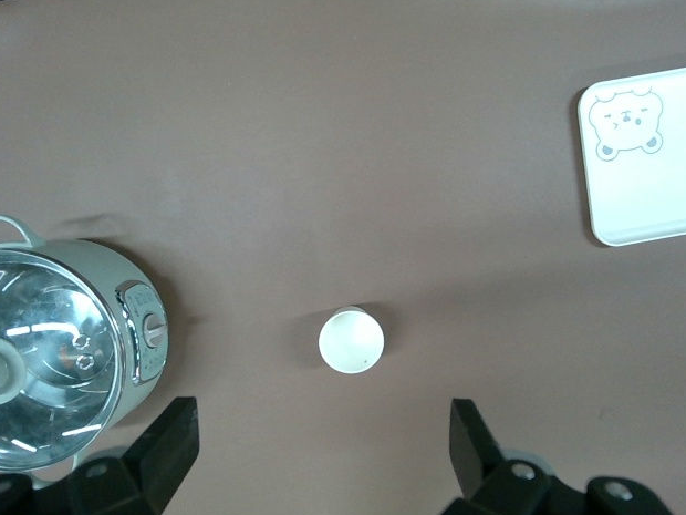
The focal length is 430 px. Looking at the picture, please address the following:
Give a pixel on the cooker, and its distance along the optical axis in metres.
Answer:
(117, 310), 0.466 metres

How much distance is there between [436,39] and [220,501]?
708 millimetres

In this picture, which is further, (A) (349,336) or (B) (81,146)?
(B) (81,146)

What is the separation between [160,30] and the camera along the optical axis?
0.56m

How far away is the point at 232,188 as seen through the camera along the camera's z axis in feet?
1.90

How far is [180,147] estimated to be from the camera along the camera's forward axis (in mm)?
574

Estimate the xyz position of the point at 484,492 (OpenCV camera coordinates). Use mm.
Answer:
(32, 54, 97)

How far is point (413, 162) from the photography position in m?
0.58

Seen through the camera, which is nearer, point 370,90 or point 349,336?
point 349,336

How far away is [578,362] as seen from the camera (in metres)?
0.60

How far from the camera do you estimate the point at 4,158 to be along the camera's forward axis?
0.57 m

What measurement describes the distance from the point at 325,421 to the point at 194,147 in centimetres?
41.7

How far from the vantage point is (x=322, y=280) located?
589 millimetres

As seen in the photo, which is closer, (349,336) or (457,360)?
(349,336)

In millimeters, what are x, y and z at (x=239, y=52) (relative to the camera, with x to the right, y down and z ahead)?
(-136, -269, 565)

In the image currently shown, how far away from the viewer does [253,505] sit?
614mm

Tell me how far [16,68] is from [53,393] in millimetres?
421

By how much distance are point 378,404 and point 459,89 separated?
44.7cm
